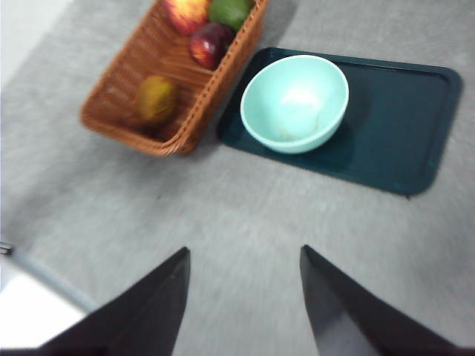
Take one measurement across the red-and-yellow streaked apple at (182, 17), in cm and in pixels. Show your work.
Actual size: about 6.0 cm
Endpoints: (168, 17), (207, 17)
Apparent size = 207 - 168 = 39 px
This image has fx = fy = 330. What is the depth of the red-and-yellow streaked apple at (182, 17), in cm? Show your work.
Depth = focal length * actual size / apparent size = 330 * 6.0 / 39 = 50.8 cm
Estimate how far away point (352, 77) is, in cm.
42.3
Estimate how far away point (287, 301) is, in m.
0.341
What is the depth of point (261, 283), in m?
0.356
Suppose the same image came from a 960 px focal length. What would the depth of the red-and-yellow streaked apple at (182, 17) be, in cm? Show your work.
Depth = focal length * actual size / apparent size = 960 * 6.0 / 39 = 147.7 cm
